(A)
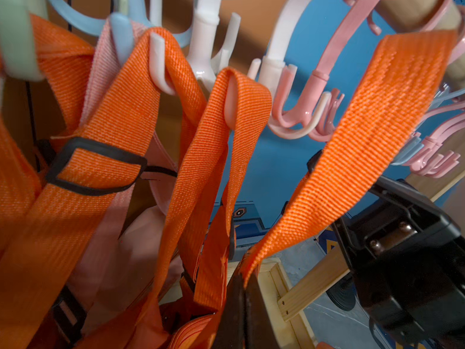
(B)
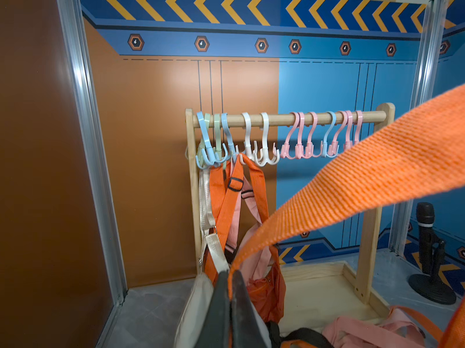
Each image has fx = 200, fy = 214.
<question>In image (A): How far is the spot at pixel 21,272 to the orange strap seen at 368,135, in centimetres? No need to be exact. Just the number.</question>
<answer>19</answer>
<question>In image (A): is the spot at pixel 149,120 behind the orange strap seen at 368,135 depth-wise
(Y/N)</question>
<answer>Y.</answer>
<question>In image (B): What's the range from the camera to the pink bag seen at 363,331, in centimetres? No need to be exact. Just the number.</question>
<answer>49</answer>
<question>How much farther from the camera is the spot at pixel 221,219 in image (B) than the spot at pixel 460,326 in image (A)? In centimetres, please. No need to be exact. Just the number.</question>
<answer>40</answer>
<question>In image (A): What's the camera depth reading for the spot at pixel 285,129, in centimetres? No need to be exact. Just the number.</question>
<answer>14</answer>
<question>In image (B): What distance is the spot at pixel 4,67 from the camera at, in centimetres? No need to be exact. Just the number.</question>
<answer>35</answer>
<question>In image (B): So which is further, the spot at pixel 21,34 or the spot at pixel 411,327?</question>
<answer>spot at pixel 411,327</answer>
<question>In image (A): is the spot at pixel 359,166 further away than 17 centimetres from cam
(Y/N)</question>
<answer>N.</answer>
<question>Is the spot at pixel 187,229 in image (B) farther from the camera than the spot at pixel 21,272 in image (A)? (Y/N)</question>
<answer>Y.</answer>
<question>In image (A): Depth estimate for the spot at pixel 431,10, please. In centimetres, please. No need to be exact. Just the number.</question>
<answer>11</answer>
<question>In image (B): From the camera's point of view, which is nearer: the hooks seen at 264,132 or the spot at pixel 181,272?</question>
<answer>hooks seen at 264,132</answer>
